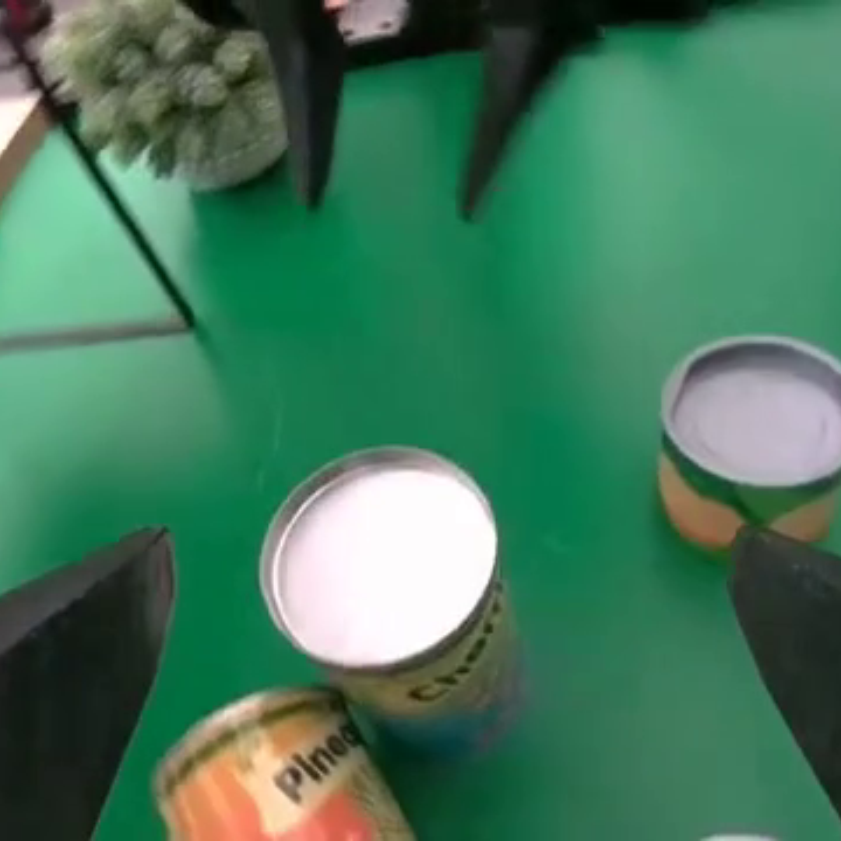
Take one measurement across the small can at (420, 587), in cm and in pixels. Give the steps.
True span: about 5.9 cm
Opposite edges: (332, 676), (491, 517)
Apparent span = sqrt((491 - 332)^2 + (676 - 517)^2) = 225 px
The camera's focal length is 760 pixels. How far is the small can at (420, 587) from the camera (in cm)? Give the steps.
Depth = focal length * true span / apparent span = 760 * 5.9 / 225 = 19.9 cm
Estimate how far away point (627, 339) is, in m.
0.36
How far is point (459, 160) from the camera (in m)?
0.48
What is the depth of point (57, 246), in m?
0.54
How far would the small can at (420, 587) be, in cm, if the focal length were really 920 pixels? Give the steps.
Depth = focal length * true span / apparent span = 920 * 5.9 / 225 = 24.1 cm
